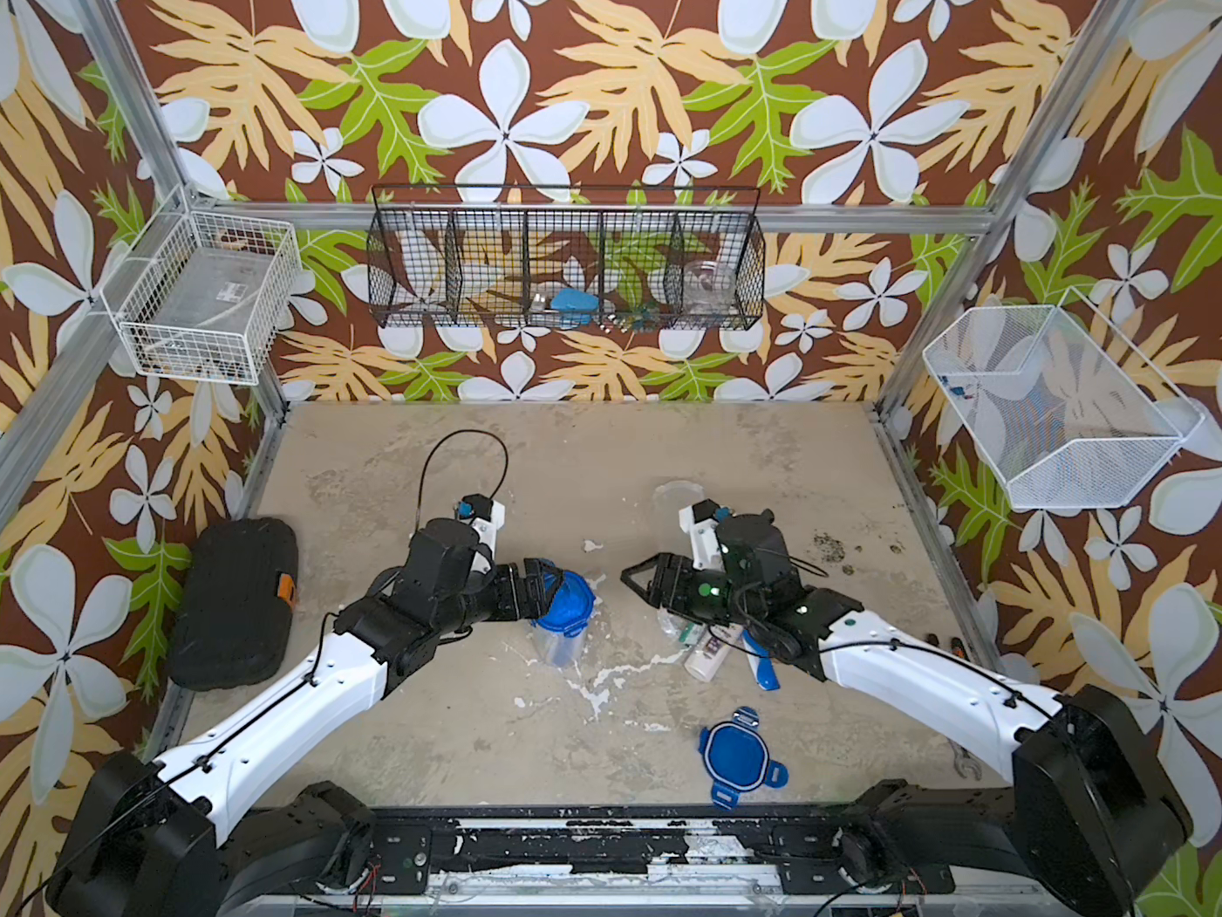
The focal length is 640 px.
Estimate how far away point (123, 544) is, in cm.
82.9
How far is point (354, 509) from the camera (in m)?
1.080
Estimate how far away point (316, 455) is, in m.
1.169
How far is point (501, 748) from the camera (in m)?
0.844
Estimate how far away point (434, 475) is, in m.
1.141
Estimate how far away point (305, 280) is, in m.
1.057
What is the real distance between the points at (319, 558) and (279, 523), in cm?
8.3
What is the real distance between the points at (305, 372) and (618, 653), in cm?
78.0
